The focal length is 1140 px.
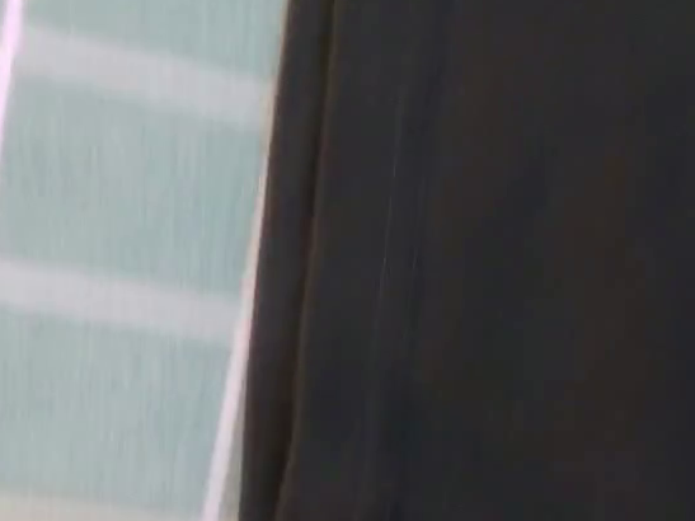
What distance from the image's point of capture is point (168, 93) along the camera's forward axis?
8.71 inches

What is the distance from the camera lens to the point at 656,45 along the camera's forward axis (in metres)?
0.23

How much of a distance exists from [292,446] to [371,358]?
22 millimetres

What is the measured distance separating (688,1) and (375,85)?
6.7 cm

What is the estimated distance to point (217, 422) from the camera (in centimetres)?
22.3

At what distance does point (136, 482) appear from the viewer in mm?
222

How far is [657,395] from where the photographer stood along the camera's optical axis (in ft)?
0.75

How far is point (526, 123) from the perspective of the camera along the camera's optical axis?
0.23 meters

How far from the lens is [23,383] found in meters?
0.22

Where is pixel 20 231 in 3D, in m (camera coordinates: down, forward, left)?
(-0.005, 0.218, 0.057)

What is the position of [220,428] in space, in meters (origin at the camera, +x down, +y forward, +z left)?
(0.032, 0.224, 0.024)

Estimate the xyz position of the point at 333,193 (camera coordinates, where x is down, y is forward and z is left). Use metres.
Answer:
(-0.013, 0.222, 0.002)

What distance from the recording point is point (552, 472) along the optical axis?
0.23m

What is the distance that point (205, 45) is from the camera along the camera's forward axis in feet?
0.73

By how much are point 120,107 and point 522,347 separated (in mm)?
88

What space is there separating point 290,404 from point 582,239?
0.07m

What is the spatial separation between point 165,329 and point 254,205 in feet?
0.09

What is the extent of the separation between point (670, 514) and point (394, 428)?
61mm
